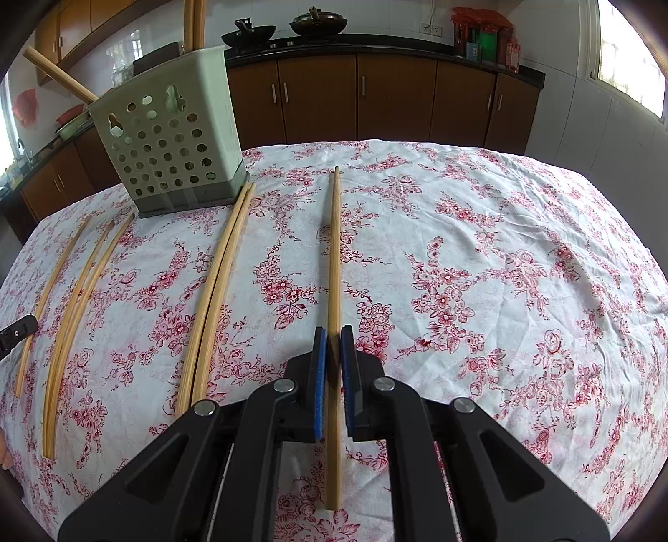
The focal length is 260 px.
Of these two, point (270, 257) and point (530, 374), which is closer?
point (530, 374)

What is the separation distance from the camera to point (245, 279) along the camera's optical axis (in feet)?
0.52

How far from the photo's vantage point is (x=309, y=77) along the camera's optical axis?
97.5cm

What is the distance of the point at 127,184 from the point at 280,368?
23.6cm

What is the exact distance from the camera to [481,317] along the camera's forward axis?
0.13 metres

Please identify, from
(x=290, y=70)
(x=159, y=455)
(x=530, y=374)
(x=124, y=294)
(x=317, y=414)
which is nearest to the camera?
(x=159, y=455)

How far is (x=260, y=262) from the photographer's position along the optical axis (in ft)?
0.56

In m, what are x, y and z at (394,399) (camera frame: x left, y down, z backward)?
(-0.018, 0.037, -0.067)

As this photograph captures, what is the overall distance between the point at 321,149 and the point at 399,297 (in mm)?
215

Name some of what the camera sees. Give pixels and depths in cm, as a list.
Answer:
- pale green perforated utensil holder (167,142): 16.2 cm

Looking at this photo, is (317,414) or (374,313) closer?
(317,414)

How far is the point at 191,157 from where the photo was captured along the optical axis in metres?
0.18

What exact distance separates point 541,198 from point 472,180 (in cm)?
9.9

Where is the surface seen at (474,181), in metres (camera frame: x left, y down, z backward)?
(-0.155, -0.098, -0.240)

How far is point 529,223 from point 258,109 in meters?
1.30

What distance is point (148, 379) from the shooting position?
0.11m

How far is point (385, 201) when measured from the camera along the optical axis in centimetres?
21.1

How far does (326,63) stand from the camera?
36.26 inches
